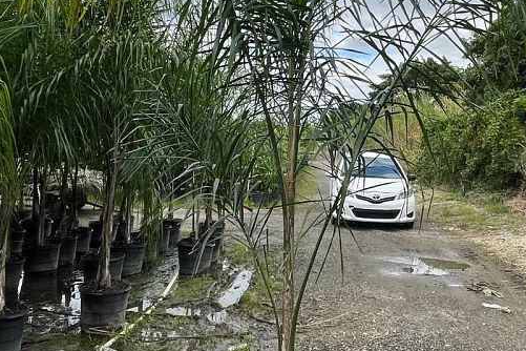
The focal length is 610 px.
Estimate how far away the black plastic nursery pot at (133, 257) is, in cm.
631.2
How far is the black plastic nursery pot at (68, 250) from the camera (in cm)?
637.9
